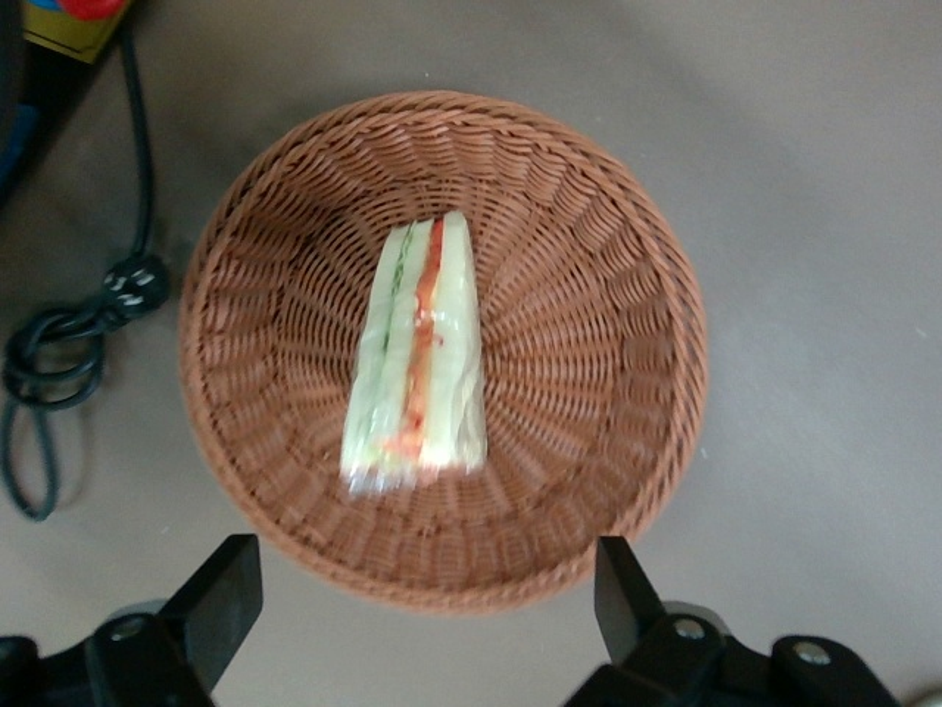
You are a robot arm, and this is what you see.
**what's the x/y/z offset of the sandwich from the fingertips in m? camera axes: x right, y down, z forward**
(-0.015, -0.053, 0.101)

